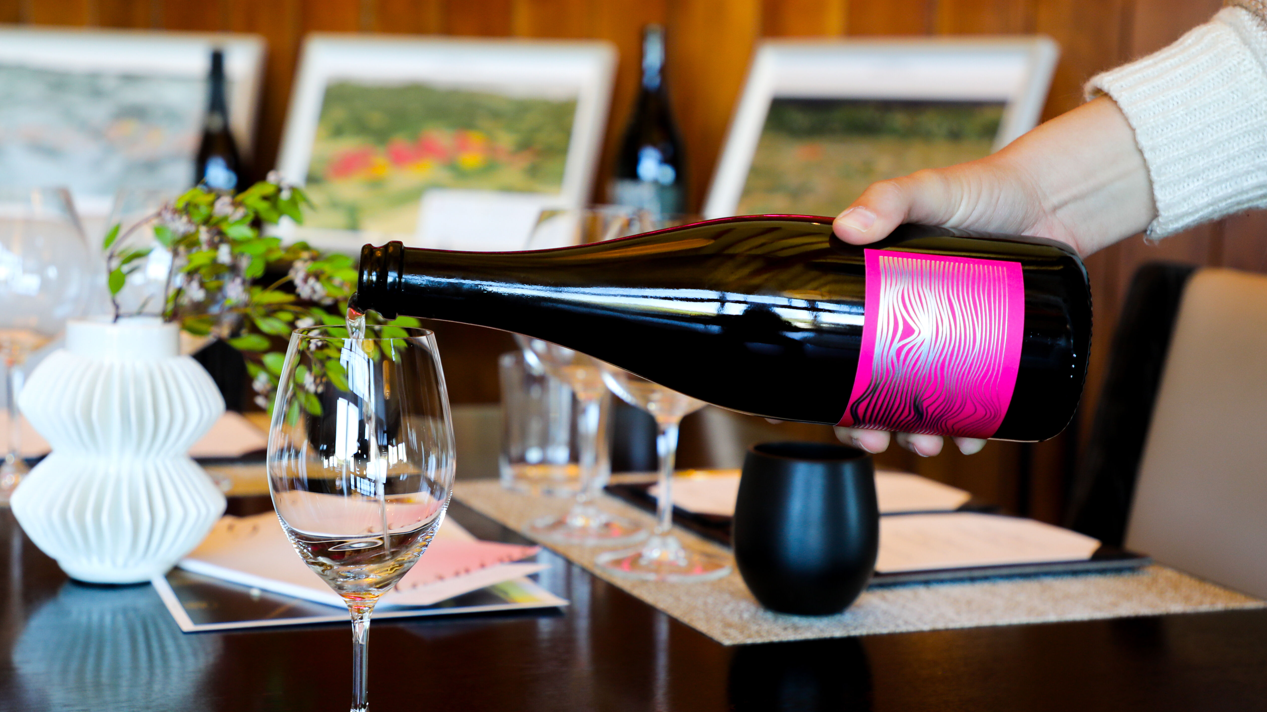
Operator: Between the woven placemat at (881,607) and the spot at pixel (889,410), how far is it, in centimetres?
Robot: 16.9 cm
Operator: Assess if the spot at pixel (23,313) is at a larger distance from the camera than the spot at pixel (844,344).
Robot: Yes
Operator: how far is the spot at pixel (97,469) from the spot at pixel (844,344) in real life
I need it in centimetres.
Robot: About 36.7 cm apart.
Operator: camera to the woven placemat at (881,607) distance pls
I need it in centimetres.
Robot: I'd estimate 110.2 cm.
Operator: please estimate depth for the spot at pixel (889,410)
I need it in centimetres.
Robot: Looks like 96.5 cm.
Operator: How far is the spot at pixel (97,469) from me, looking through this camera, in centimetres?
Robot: It's 109.4 cm away.
